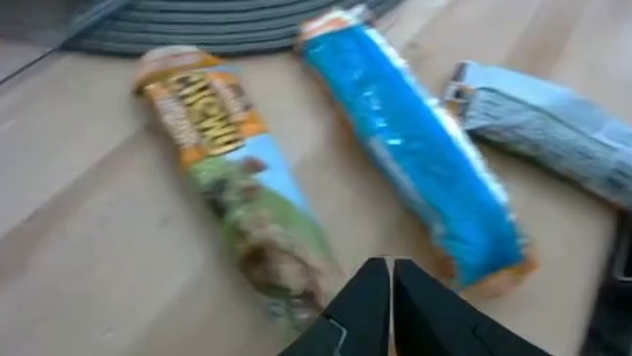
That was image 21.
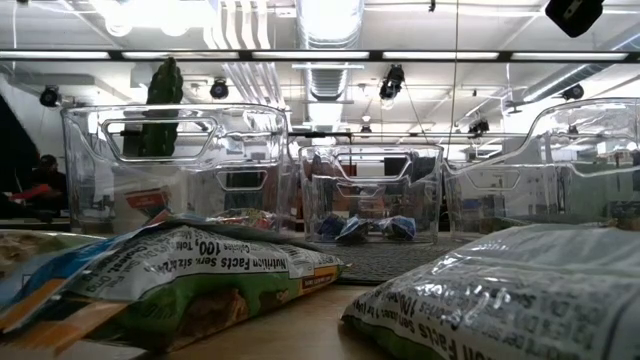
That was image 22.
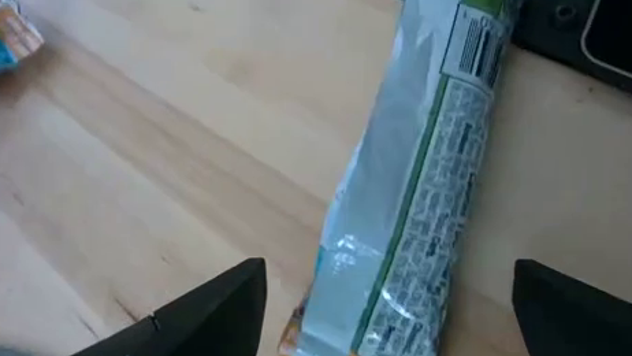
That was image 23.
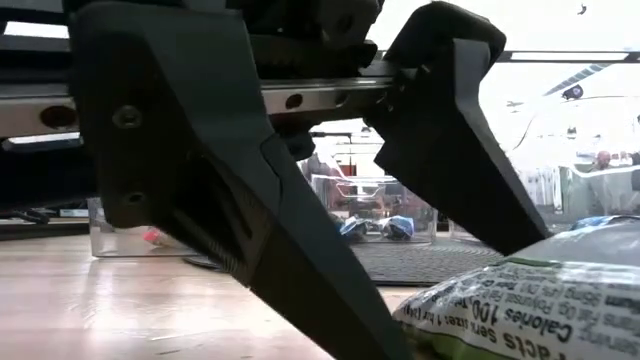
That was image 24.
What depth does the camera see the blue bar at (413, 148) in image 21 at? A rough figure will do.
Around 16 cm
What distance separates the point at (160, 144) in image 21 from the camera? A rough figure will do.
Around 15 cm
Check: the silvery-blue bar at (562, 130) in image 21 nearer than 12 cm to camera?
No
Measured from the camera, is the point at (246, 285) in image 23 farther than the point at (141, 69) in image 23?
No
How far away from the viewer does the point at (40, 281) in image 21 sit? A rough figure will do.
Around 13 cm
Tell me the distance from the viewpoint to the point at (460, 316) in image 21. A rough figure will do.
Around 7 cm
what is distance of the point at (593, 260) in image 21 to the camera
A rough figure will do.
Around 20 cm
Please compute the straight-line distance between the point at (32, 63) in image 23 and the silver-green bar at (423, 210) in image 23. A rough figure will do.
Around 19 cm
